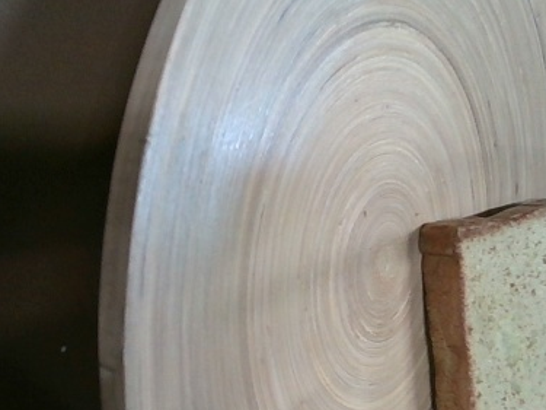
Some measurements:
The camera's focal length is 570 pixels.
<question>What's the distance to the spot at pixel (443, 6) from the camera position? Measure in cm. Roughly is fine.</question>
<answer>23 centimeters</answer>
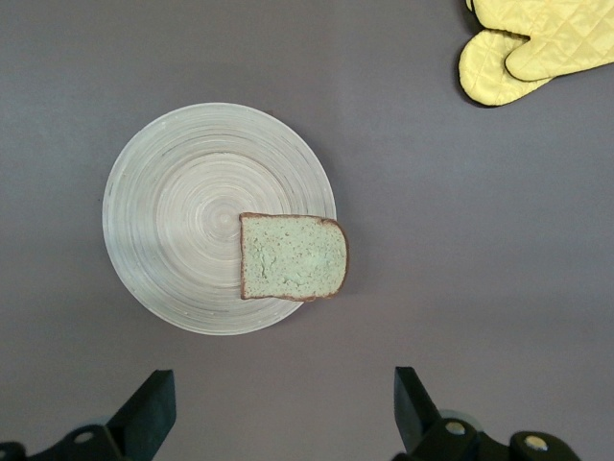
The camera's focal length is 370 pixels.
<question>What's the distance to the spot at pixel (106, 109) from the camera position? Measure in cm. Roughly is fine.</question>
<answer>49 centimeters</answer>
